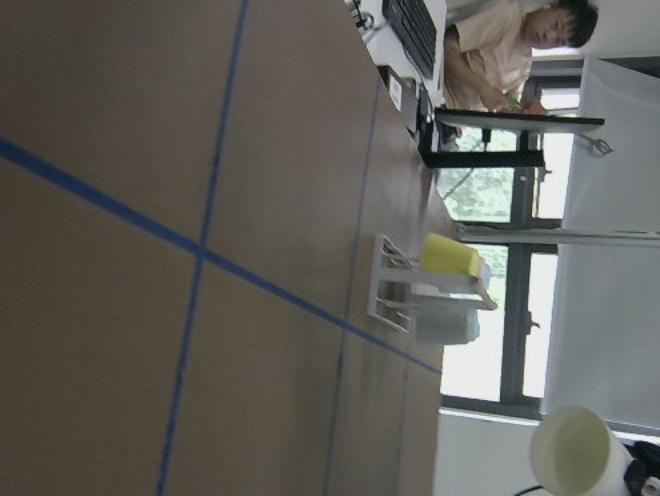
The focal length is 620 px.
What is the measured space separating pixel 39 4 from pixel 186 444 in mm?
356

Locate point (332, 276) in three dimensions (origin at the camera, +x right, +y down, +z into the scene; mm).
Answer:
(4, 38, 821)

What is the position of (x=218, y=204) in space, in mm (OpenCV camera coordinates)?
(-103, -40, 578)

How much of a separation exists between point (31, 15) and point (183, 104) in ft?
0.52

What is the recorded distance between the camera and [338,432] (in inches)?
33.42

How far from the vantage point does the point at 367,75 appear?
36.60 inches

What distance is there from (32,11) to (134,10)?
0.10 metres

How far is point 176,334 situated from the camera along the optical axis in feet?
1.71

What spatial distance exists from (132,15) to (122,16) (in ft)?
0.04

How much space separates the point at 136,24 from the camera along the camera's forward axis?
47.6cm

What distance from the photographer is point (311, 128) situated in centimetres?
76.0

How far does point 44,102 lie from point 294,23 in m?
0.38

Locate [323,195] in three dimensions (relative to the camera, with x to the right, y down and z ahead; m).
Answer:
(-0.008, -0.067, 0.792)

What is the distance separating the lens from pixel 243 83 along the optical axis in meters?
0.62

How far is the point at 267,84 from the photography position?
2.166 feet

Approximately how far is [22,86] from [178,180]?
6.19 inches

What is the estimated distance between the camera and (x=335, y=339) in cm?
82.7

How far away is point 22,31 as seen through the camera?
377 millimetres
